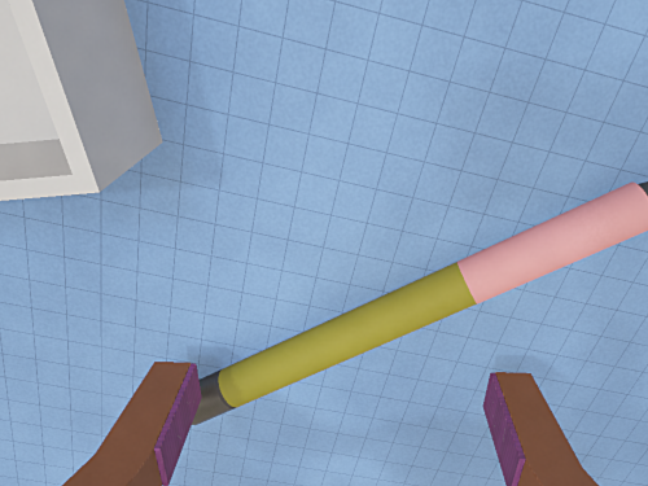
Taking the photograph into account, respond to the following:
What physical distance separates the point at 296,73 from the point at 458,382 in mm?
91

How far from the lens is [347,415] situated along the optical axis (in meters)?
0.142

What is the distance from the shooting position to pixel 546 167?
107 millimetres

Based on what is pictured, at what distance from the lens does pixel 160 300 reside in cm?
12.7

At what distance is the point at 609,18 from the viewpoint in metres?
0.093

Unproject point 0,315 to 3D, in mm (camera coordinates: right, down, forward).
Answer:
(-82, 19, 132)

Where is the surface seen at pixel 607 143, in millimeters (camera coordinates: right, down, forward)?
(61, -21, 104)

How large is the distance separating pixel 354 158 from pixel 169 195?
0.139 feet

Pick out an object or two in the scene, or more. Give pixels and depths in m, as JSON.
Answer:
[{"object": "pen", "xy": [458, 287], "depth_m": 0.110}]

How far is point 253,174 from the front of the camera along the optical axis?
111 mm

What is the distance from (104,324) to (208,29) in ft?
0.257

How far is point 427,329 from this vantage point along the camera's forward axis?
0.418 feet

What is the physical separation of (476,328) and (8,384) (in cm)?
12.9

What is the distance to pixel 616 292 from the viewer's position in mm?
120

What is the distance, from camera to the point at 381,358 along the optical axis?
0.434 feet
